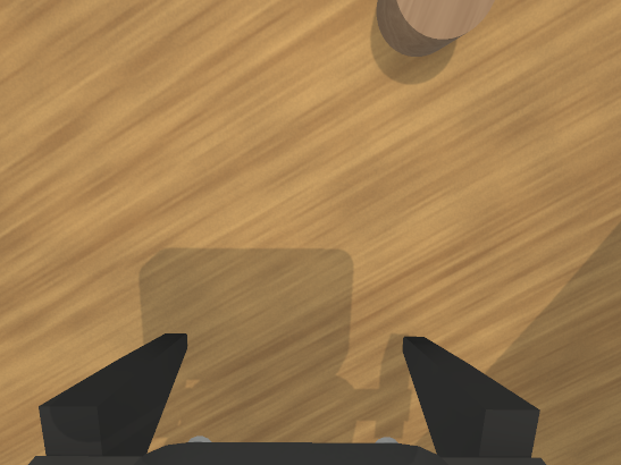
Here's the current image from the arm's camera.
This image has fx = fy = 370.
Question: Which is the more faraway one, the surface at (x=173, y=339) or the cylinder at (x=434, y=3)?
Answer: the surface at (x=173, y=339)

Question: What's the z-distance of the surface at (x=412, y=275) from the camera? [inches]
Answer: 5.4 inches

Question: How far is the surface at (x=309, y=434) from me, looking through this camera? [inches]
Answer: 6.1 inches

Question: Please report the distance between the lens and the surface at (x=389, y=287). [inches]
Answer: 5.5 inches

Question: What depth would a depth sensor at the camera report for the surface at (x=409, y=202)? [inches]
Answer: 5.2 inches

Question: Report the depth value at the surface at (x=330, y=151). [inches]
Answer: 4.9 inches

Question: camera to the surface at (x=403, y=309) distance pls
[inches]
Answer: 5.6 inches

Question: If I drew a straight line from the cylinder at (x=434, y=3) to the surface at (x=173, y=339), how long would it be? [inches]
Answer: 4.8 inches

